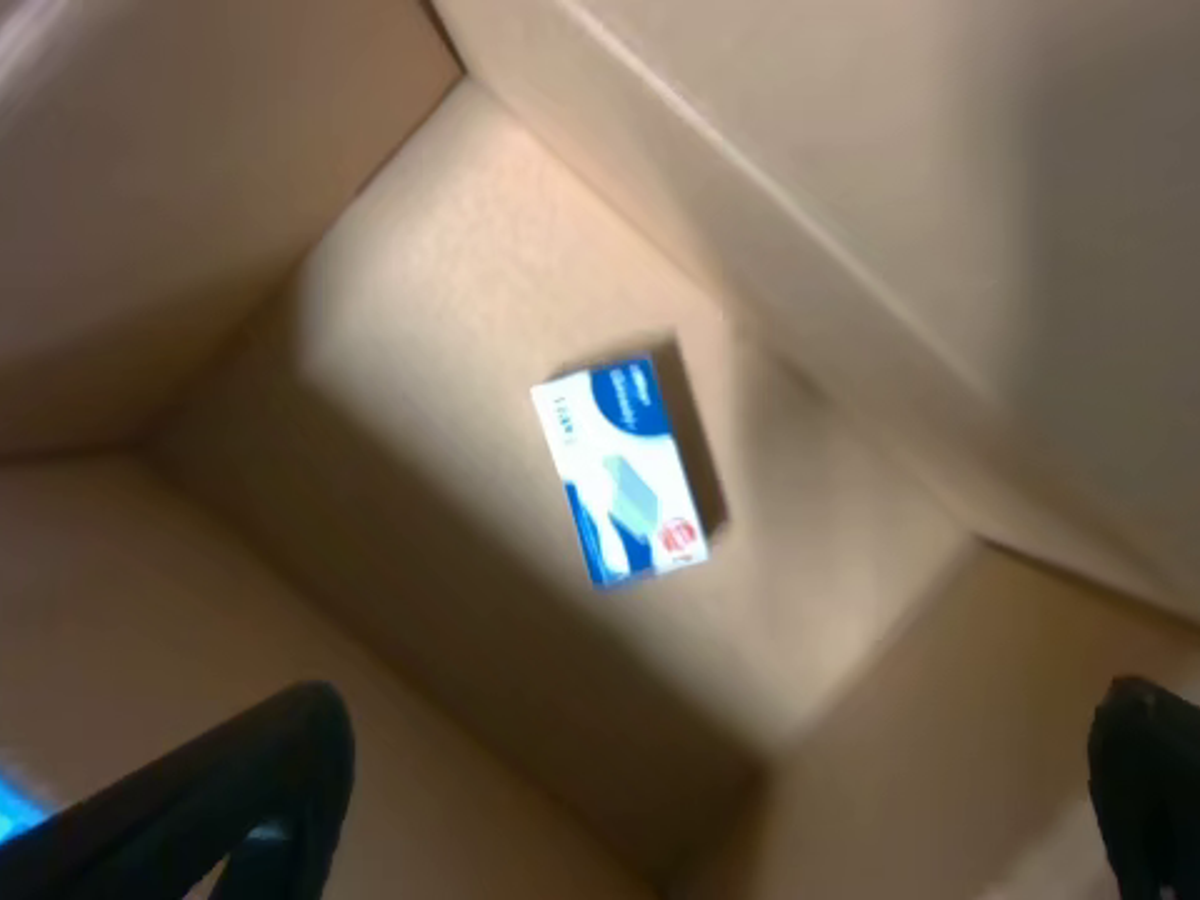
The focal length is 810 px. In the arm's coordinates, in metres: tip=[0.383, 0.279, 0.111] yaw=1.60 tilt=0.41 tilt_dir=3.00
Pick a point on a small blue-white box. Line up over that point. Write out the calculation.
Small blue-white box: pixel (603, 411)
Spot straight below the gripper: (683, 567)
Gap right in the image ≈ -0.021 m
Gap up in the image ≈ 0.042 m
Image right, in the arm's axes = (cos(yaw), sin(yaw)) = (cos(1.60), sin(1.60)) = (-0.029, 1.000)
Image up, in the arm's axes = (-sin(yaw), cos(yaw)) = (-1.000, -0.029)
Move = gap right × image right + gap up × image up = -0.021 × (-0.029, 1.000) + 0.042 × (-1.000, -0.029) = (-0.041, -0.022) m
Target = tip + move = (0.383, 0.279) + (-0.041, -0.022) = (0.342, 0.257) m
Distance to move = √((-0.041)² + (-0.022)²) = 0.047 m
Lined up before the move (within 0.02 m)? 0.047 ≥ 0.02, so no
